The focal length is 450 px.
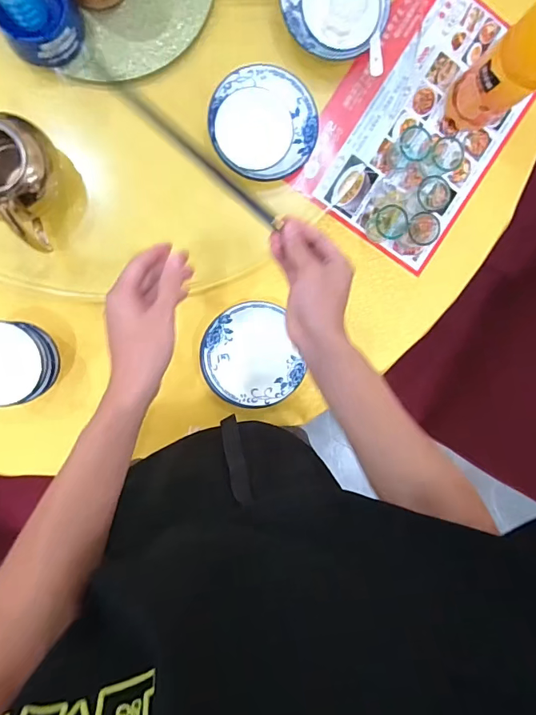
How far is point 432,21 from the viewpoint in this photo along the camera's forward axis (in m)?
0.726

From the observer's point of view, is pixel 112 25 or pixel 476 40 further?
pixel 476 40

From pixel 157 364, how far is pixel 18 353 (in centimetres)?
29.4

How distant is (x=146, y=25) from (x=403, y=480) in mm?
714

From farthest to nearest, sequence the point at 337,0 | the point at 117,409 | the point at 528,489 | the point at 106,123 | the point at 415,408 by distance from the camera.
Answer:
1. the point at 415,408
2. the point at 528,489
3. the point at 106,123
4. the point at 337,0
5. the point at 117,409

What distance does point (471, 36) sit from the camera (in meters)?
0.739

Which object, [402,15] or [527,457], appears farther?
[527,457]

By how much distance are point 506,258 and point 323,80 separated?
1012 millimetres

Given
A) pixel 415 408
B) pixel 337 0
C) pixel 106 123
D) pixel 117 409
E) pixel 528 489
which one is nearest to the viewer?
pixel 117 409

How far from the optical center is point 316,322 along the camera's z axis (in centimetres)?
45.5

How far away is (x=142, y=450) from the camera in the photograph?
0.724 m

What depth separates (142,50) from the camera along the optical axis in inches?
25.89

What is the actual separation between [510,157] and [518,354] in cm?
37.2

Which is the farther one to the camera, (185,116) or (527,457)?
(527,457)

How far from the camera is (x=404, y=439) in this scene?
0.430 m

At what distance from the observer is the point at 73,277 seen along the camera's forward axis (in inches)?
27.56

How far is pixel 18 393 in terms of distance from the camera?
59.9 centimetres

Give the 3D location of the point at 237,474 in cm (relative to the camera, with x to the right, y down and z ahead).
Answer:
(-3.6, 13.5, 51.8)

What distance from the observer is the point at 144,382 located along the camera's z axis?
410 mm

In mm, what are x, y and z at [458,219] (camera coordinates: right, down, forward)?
(324, -235, 763)

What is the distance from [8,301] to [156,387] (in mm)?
409

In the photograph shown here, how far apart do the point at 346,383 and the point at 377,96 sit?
0.533 metres

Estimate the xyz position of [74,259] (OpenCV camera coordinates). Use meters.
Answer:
(-0.302, -0.153, 0.697)
